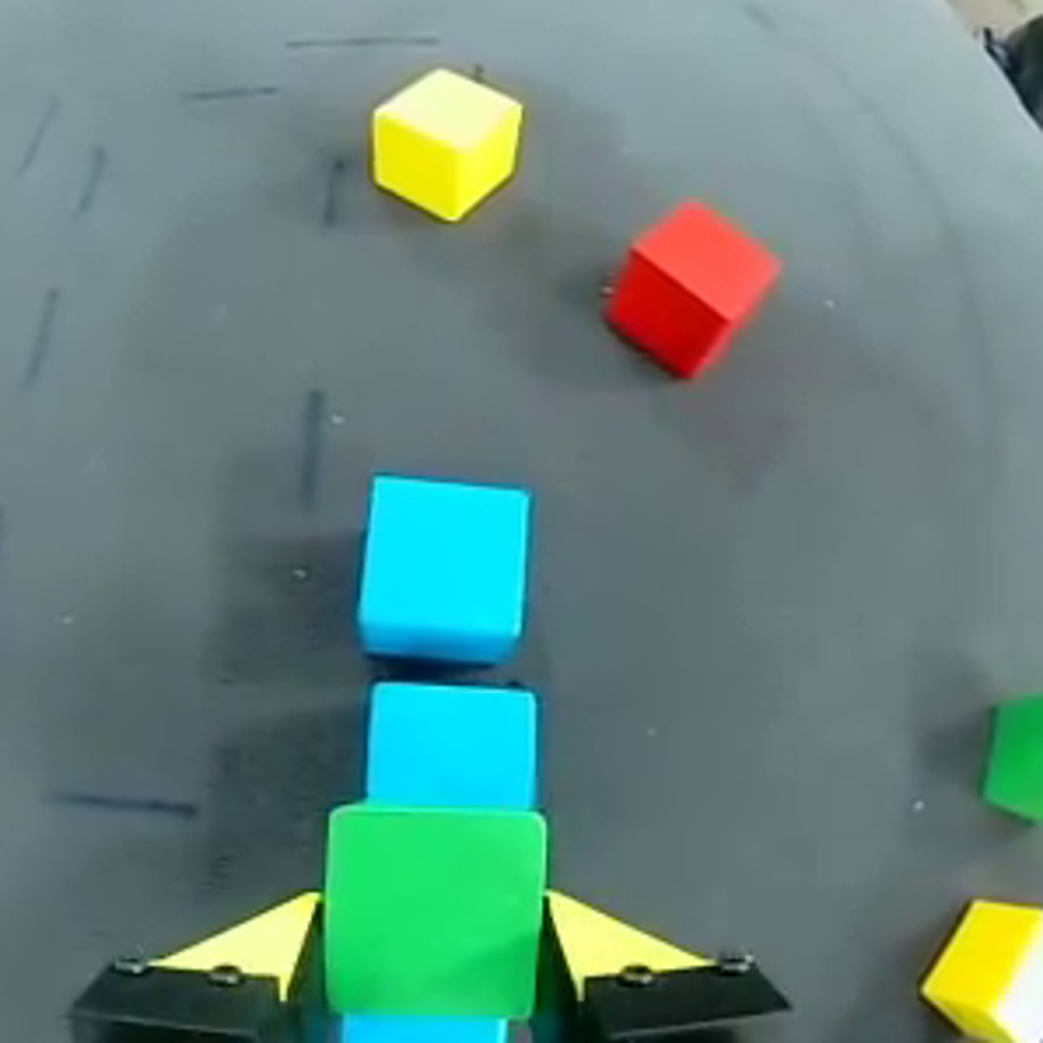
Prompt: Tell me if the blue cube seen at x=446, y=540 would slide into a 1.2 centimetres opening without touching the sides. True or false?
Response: false

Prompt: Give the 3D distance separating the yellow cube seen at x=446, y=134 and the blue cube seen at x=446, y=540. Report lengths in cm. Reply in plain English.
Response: They're about 11.7 centimetres apart.

